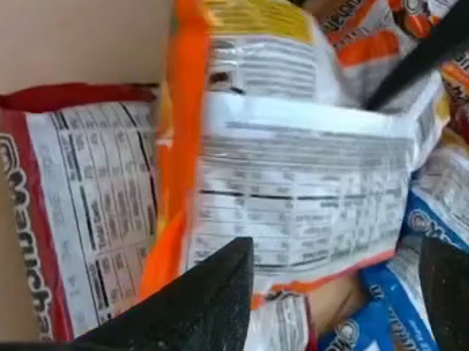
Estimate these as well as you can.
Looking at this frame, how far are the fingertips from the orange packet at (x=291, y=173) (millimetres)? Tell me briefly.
About 48 millimetres.

